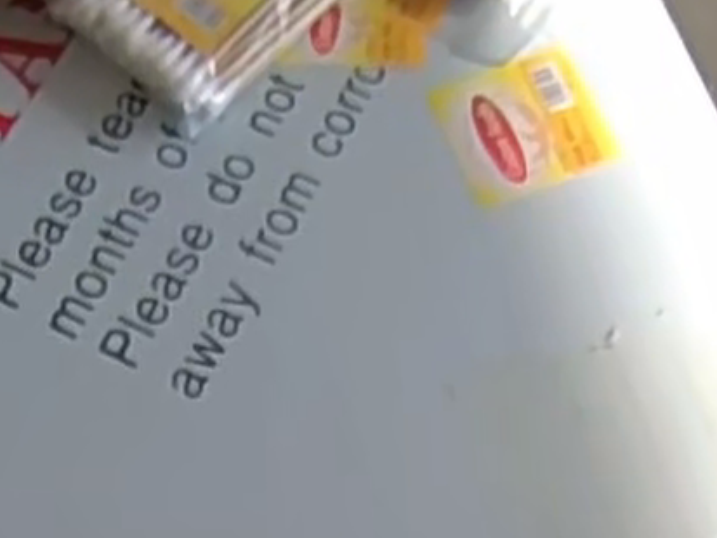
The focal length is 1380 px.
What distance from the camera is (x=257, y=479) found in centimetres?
34.9

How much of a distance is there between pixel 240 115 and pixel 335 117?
1.06 inches

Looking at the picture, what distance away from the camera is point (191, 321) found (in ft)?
1.202

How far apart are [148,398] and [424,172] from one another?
9.9 centimetres

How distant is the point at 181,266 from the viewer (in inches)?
14.67

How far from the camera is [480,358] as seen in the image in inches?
14.42

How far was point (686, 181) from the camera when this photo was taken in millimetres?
387

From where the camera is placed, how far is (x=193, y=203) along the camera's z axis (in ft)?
1.247

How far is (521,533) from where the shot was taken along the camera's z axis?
1.142ft

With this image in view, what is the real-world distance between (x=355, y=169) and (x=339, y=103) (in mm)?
21

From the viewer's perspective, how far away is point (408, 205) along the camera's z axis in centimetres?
38.3

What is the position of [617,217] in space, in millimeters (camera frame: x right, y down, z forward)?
(70, -14, 382)

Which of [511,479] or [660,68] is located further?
[660,68]

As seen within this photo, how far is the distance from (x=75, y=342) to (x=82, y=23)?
0.092 metres

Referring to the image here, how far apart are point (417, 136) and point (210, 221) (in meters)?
0.063

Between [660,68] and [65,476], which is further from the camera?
[660,68]

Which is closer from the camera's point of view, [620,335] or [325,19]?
[620,335]

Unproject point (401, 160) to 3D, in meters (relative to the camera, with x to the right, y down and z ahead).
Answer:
(0.012, -0.030, 0.389)

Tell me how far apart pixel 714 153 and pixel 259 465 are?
0.505 feet

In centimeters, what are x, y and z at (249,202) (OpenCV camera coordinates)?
(-3.0, -1.8, 38.1)

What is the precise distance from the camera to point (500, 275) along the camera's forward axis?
0.375 m
